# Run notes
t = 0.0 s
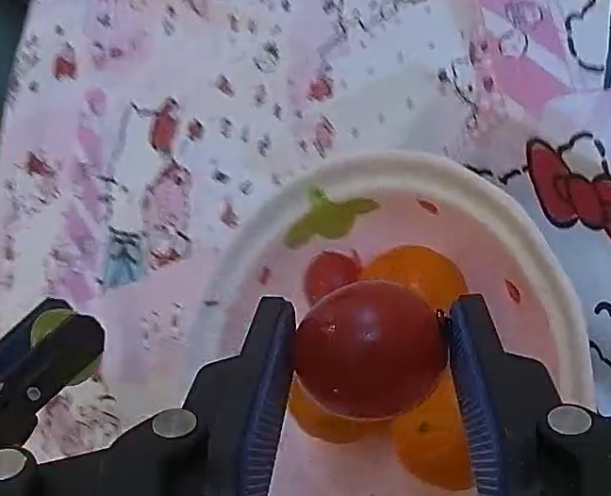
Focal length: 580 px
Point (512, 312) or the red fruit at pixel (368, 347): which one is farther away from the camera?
point (512, 312)
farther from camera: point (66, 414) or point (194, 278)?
point (66, 414)
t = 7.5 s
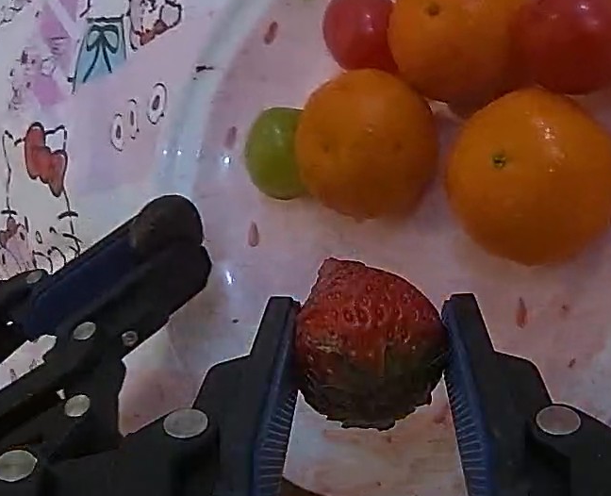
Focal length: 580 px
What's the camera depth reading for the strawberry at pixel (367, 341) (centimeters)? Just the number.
10.4
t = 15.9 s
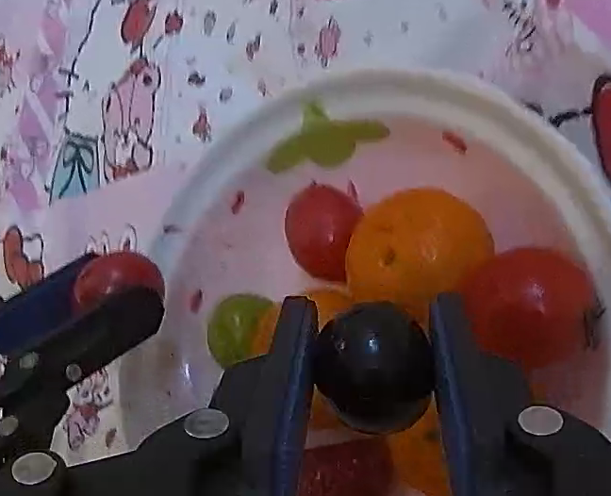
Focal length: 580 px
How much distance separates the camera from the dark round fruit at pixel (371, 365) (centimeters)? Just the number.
10.5
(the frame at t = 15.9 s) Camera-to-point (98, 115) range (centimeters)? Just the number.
29.3
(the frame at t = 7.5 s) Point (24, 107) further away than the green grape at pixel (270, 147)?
yes
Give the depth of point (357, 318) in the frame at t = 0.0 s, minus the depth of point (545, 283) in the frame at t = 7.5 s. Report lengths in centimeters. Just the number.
-3.3
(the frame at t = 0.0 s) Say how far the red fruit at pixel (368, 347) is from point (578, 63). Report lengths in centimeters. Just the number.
13.1
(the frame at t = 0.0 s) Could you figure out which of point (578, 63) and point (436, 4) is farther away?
point (436, 4)
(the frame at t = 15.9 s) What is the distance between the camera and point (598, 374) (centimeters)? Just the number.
12.9
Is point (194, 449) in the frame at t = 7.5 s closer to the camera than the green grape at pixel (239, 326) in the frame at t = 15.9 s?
yes
